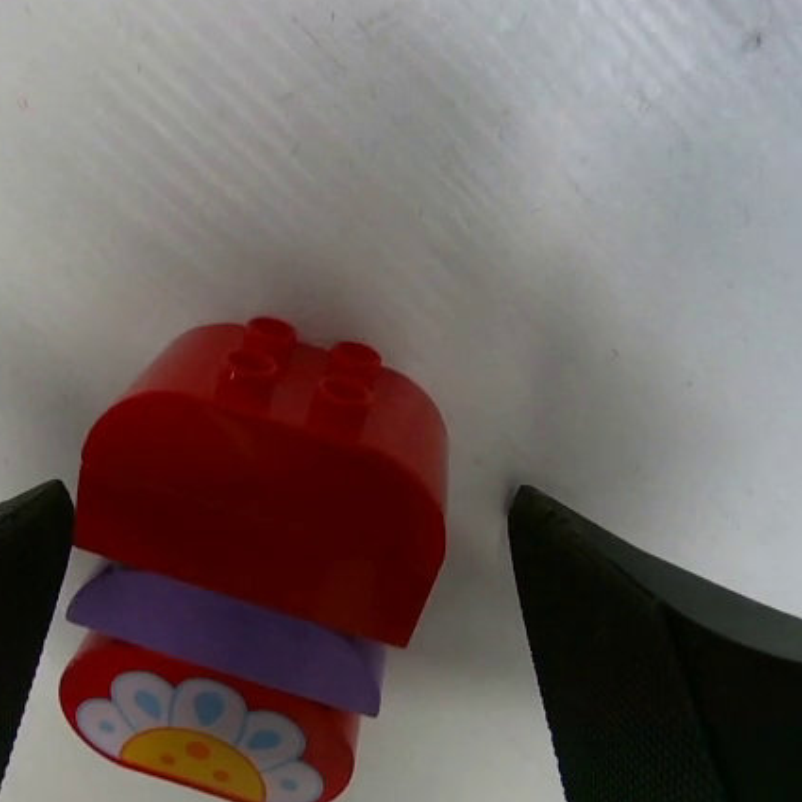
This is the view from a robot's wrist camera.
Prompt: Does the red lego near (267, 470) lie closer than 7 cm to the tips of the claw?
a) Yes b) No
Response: a) Yes

